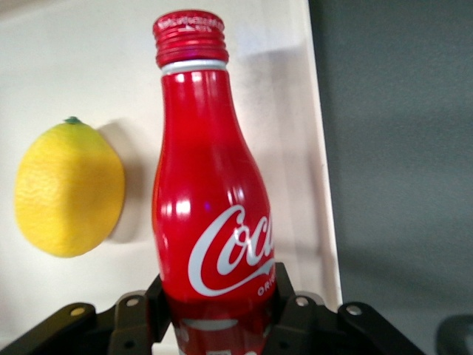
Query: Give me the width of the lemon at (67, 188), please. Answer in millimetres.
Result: about 70 millimetres
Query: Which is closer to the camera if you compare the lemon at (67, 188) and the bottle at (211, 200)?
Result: the bottle
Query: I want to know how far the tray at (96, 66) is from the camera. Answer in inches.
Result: about 7.7 inches
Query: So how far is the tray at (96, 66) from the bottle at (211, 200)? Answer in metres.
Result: about 0.153 metres
